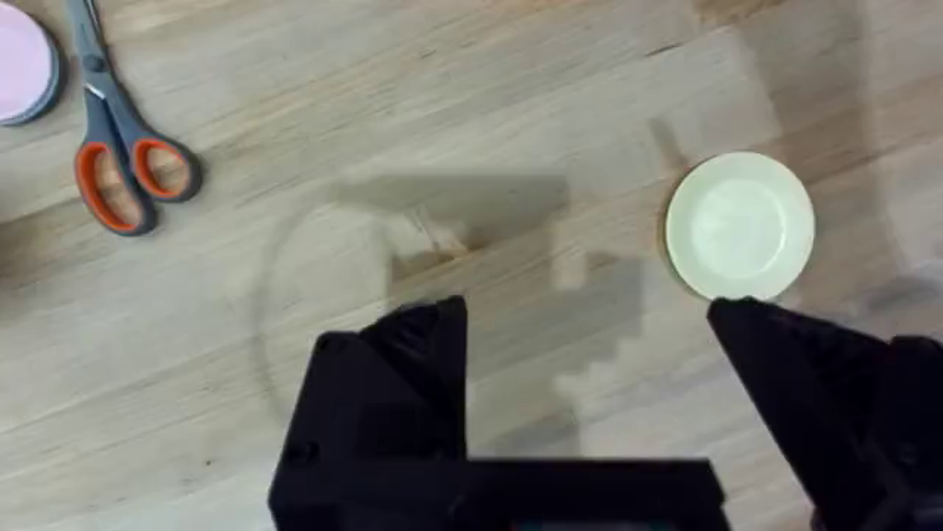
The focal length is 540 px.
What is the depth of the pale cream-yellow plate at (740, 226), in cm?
41.6
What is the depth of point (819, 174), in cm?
41.4
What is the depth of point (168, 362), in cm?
39.2
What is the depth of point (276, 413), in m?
0.398
